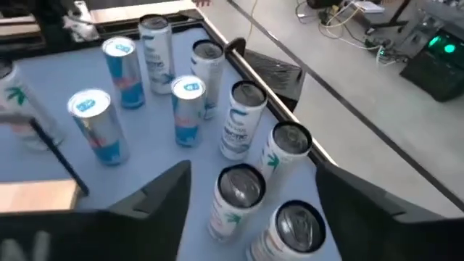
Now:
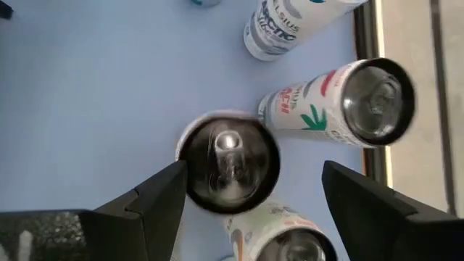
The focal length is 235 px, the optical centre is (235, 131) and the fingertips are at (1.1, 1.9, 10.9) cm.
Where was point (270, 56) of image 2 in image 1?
[241, 154]
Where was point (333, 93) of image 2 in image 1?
[271, 142]
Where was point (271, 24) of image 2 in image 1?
[232, 134]
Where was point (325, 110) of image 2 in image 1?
[273, 151]
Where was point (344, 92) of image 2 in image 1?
[275, 139]
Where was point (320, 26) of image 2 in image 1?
[255, 124]
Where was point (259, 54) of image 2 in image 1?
[235, 156]
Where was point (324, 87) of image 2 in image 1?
[267, 143]
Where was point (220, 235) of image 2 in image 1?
out of view
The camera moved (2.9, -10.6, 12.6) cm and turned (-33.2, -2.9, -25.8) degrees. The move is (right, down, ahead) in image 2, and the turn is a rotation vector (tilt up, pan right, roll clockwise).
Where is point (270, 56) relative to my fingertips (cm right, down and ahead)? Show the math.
In image 1: (241, 154)
Lens distortion: small
Corrected for the turn = (241, 154) rotated by (33.2, 2.9, 25.8) degrees = (276, 17)
Shift in y = 17 − 56 = -39 px
Pixels from centre = 17 − 131 = -114 px
Depth = (focal length × move down − pixels from centre × move ahead) ÷ shift = (235 × (-10.6) − (-114) × 12.6) ÷ (-39) = (-2491 − (-1436.4)) ÷ (-39) = -1054.6 ÷ (-39) = 27.0 cm
Right of the camera = (x − centre x) × depth ÷ focal length = (270 − 235) × 27.0 ÷ 235 = 4.0 cm
Down from the camera = (y − centre y) × depth ÷ focal length = (56 − 131) × 27.0 ÷ 235 = -8.6 cm
From the fingertips = (right, down, depth) − fingertips = (4.0, -8.6, 27.0) − (1.1, 1.9, 10.9) = (2.9, -10.5, 16.1) cm
If I closed now, would that point be between the fingertips? no
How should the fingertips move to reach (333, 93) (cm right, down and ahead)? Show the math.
In image 1: (271, 142)
Lens distortion: small
Corrected for the turn = (271, 142) rotated by (33.2, 2.9, 25.8) degrees = (313, 19)
Shift in y = 19 − 93 = -74 px
Pixels from centre = 19 − 131 = -112 px
Depth = (focal length × move down − pixels from centre × move ahead) ÷ shift = (235 × (-10.6) − (-112) × 12.6) ÷ (-74) = (-2491 − (-1411.2)) ÷ (-74) = -1079.8 ÷ (-74) = 14.6 cm
Right of the camera = (x − centre x) × depth ÷ focal length = (333 − 235) × 14.6 ÷ 235 = 6.1 cm
Down from the camera = (y − centre y) × depth ÷ focal length = (93 − 131) × 14.6 ÷ 235 = -2.4 cm
From the fingertips = (right, down, depth) − fingertips = (6.1, -2.4, 14.6) − (1.1, 1.9, 10.9) = (5.0, -4.3, 3.7) cm
If I closed now, would that point be between the fingertips? no
